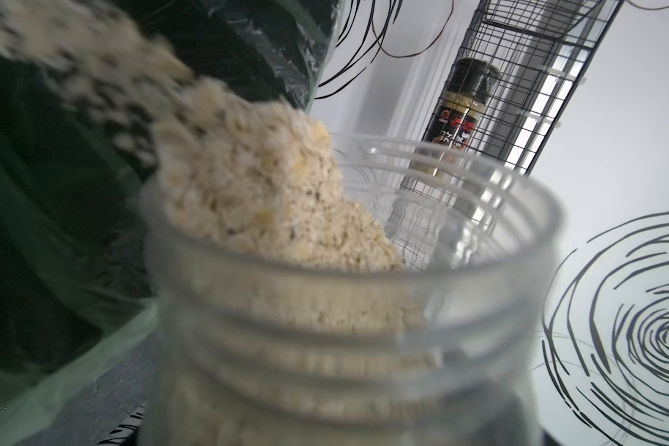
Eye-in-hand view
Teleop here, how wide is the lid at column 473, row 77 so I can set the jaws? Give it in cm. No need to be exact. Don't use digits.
Four centimetres.
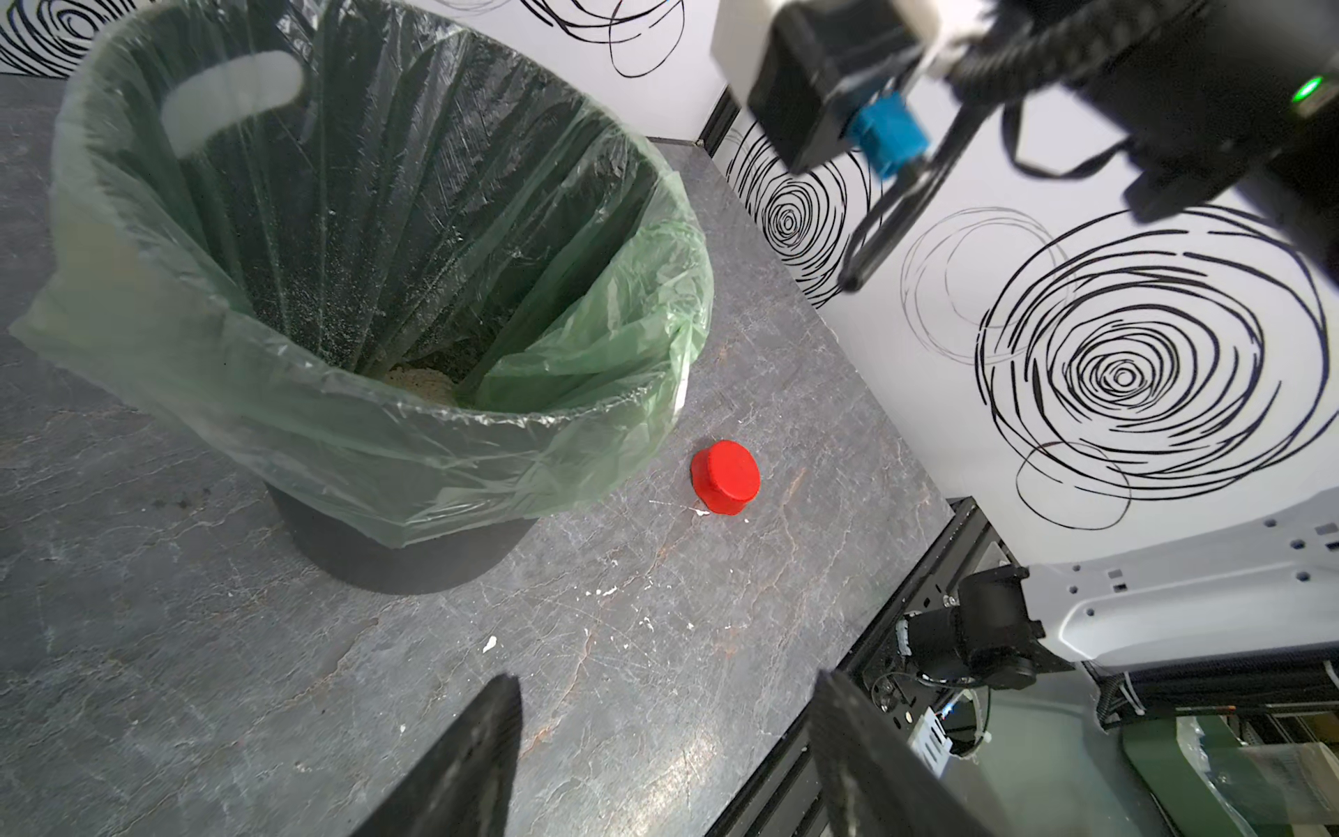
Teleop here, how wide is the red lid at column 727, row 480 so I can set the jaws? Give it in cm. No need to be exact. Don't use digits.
Seven centimetres.
